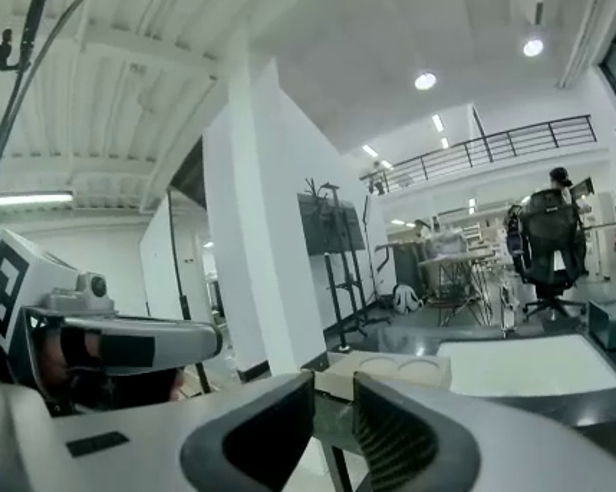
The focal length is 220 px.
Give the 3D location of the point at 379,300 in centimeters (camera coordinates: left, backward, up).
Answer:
(-110.0, -312.4, -83.9)

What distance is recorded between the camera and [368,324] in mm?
2392

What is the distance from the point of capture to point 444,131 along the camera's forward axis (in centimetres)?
600.7

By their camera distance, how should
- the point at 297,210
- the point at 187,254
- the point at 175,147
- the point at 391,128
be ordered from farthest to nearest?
the point at 391,128, the point at 187,254, the point at 175,147, the point at 297,210

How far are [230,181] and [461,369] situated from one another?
1741 millimetres

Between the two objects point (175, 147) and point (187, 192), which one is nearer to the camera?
point (175, 147)

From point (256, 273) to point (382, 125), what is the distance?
707.4cm

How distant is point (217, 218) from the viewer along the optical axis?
173.9 cm

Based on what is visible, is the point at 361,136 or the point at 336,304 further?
the point at 361,136

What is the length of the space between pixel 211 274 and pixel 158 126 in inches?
115.20

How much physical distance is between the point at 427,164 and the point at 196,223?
6.413 m

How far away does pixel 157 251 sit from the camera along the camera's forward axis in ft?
4.197

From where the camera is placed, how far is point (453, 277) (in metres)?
2.499

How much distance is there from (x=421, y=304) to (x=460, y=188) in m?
4.144

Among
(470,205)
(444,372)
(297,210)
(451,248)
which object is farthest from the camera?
(470,205)

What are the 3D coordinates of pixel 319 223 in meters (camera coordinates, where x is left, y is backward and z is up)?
(-0.114, -2.192, 0.235)

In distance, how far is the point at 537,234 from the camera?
1193 mm

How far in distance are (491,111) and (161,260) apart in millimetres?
7959

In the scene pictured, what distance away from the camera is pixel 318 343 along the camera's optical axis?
41.42 inches

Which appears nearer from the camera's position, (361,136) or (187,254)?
(187,254)

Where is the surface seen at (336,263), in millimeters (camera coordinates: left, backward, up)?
(-362, -2708, -218)

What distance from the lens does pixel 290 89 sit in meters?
4.720

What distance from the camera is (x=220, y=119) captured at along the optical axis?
1694 mm
